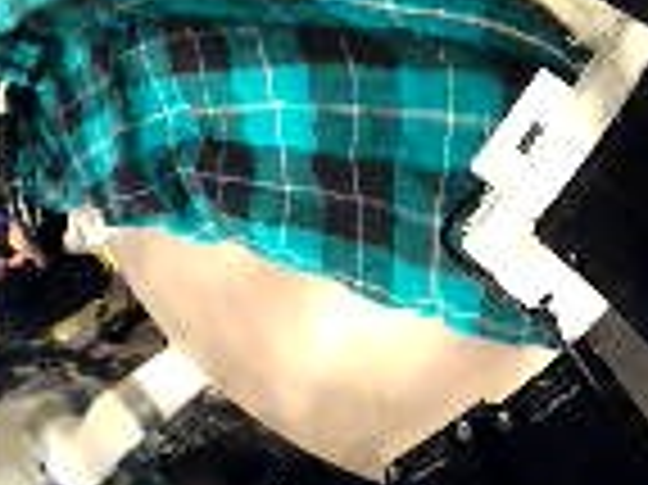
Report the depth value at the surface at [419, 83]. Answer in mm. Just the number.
135
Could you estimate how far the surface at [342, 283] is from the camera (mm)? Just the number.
218
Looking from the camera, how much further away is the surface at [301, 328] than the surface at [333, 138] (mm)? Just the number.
108
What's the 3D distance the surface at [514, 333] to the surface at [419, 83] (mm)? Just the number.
135
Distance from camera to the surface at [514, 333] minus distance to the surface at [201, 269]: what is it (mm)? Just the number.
-175
